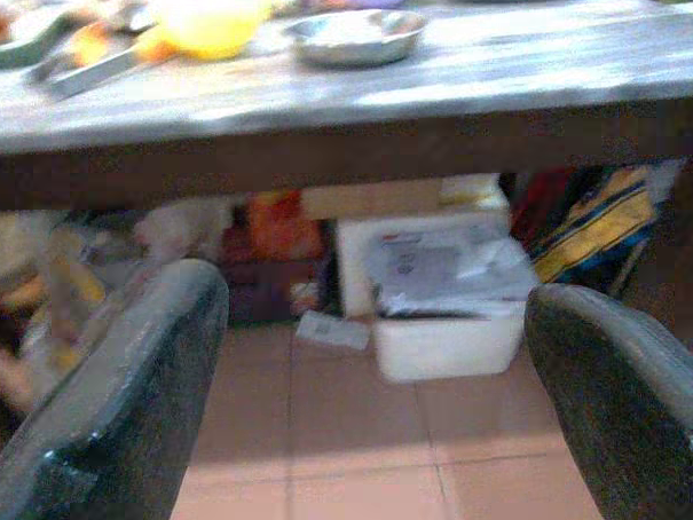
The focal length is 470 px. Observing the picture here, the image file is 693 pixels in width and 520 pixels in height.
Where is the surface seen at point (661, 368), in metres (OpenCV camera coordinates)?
(0.046, 0.016, 0.067)

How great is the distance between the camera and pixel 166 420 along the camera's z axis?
69mm

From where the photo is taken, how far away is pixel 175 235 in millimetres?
1069

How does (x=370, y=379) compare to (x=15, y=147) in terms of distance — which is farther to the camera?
(x=370, y=379)

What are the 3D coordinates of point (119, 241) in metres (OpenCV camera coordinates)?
(-0.490, -0.041, 1.006)

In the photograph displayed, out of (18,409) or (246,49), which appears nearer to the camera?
(246,49)

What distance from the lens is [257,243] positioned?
3.586 feet

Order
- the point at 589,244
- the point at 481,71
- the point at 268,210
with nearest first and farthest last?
the point at 481,71 < the point at 589,244 < the point at 268,210

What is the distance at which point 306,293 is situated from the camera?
1.17 m

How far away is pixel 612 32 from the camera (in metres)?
0.56

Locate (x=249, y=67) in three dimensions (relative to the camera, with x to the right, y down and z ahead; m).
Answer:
(-0.105, -0.209, 0.505)

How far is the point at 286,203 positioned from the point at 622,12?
2.265 feet

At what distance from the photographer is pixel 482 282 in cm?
90.0

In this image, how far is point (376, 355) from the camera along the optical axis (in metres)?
1.11

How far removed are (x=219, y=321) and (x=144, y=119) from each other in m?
0.36

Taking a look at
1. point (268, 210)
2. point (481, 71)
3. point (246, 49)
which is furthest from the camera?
point (268, 210)

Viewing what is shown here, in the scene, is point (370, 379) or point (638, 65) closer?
point (638, 65)

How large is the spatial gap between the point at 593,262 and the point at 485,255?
0.23 meters

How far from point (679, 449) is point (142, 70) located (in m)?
0.58

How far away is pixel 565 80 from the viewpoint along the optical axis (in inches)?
16.41

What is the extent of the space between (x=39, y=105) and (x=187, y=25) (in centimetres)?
17.5

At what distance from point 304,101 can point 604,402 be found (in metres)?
0.38

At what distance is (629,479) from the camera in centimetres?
6.9
